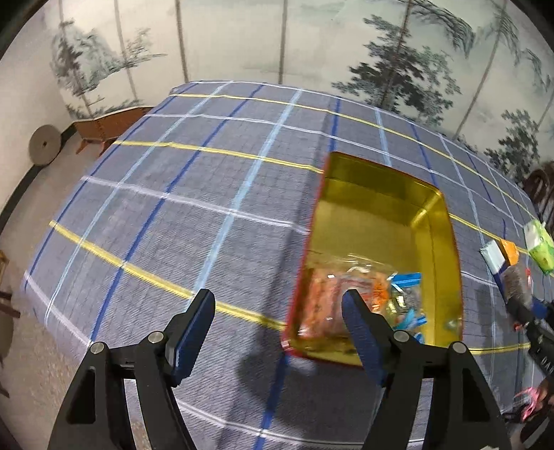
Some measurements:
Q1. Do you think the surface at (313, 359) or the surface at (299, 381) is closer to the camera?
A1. The surface at (313, 359).

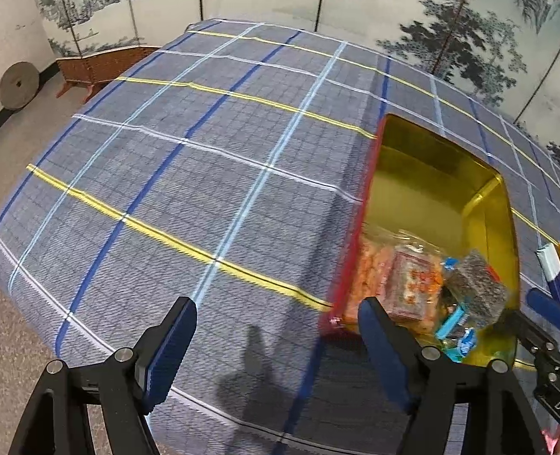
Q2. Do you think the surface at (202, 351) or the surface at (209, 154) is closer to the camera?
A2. The surface at (202, 351).

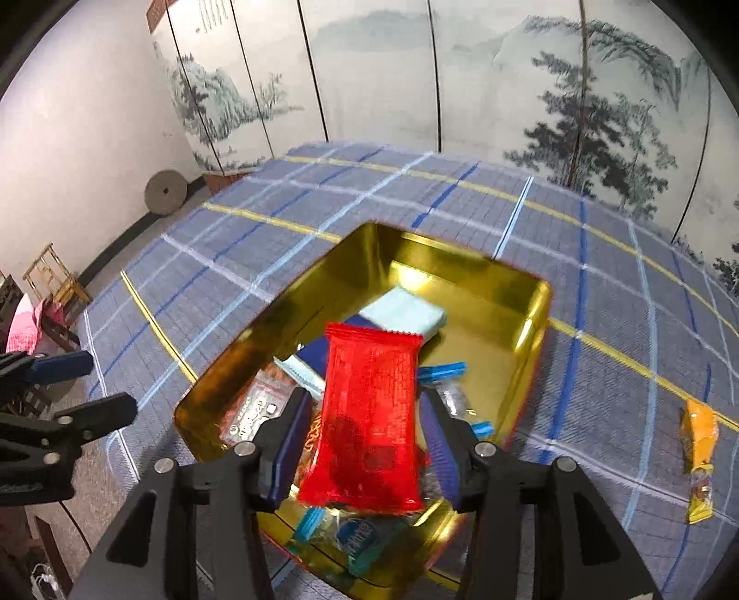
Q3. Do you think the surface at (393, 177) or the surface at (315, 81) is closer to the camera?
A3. The surface at (393, 177).

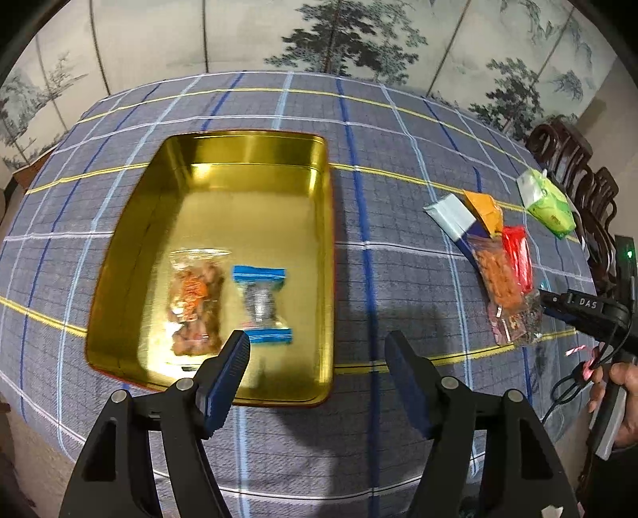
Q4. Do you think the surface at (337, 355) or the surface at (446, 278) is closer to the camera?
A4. The surface at (337, 355).

